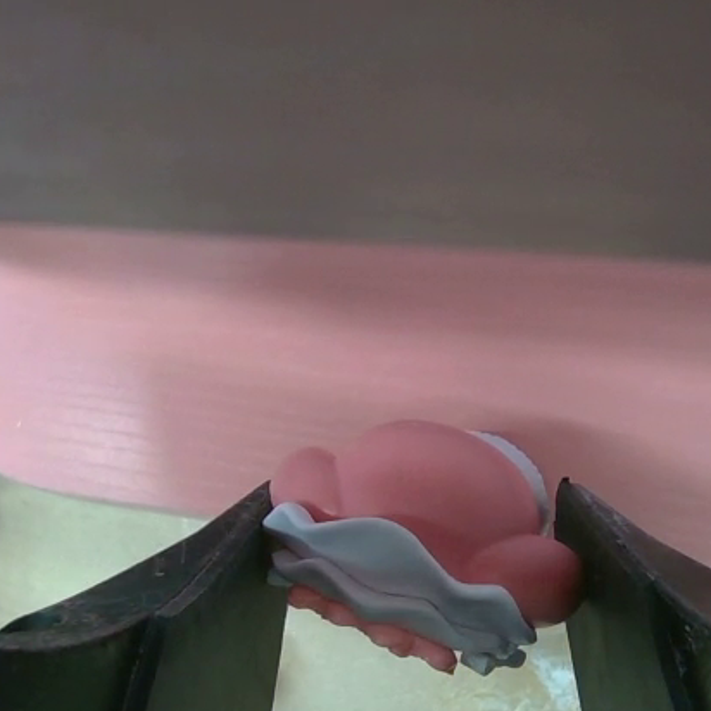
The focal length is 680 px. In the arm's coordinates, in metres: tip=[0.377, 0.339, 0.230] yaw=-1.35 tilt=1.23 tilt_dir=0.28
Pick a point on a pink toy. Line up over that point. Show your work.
Pink toy: pixel (456, 490)
Where the gripper would land: (426, 496)
Gap right in the image: about 0.010 m
Gap up in the image: about -0.006 m
Image right, in the arm's axes = (cos(yaw), sin(yaw)) = (cos(-1.35), sin(-1.35)) = (0.219, -0.976)
Image up, in the arm's axes = (-sin(yaw), cos(yaw)) = (0.976, 0.219)
Move = gap right * image right + gap up * image up = 0.010 * (0.219, -0.976) + (-0.006) * (0.976, 0.219) = (-0.004, -0.011) m
New position = tip + move = (0.377, 0.339) + (-0.004, -0.011) = (0.373, 0.328) m
Length of the move = sqrt((-0.004)^2 + (-0.011)^2) = 0.012 m
Lined up to begin with (within 0.02 m)? 0.012 < 0.02, so yes
